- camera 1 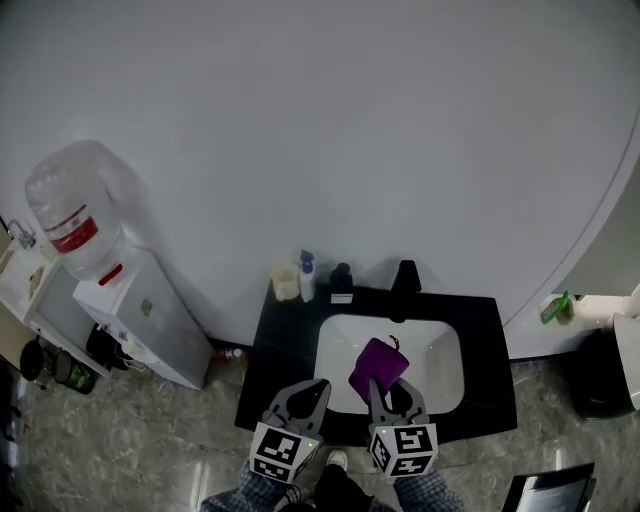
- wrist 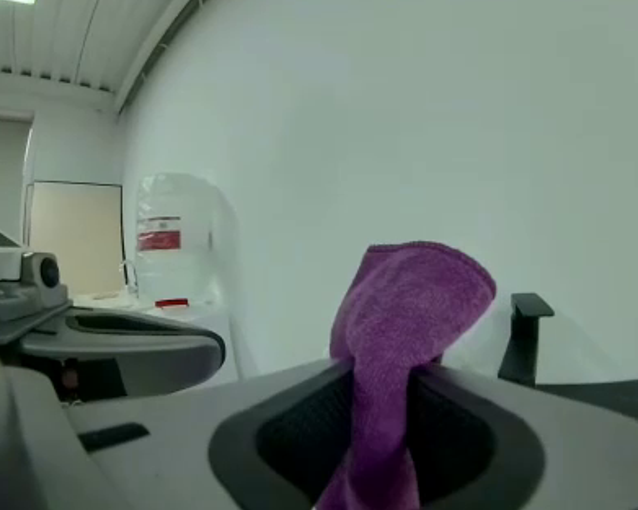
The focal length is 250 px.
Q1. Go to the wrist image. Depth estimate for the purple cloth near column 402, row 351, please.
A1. 3.4 inches

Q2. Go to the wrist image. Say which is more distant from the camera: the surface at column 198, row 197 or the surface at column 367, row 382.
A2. the surface at column 198, row 197

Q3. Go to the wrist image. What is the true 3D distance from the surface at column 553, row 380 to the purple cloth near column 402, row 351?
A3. 20.8 inches

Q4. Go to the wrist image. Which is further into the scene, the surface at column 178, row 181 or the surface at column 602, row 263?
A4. the surface at column 178, row 181

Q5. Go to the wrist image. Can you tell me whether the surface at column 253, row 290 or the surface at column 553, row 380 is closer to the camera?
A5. the surface at column 553, row 380

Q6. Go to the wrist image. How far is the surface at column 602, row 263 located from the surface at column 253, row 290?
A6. 36.9 inches

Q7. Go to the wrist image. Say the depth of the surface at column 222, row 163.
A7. 37.0 inches

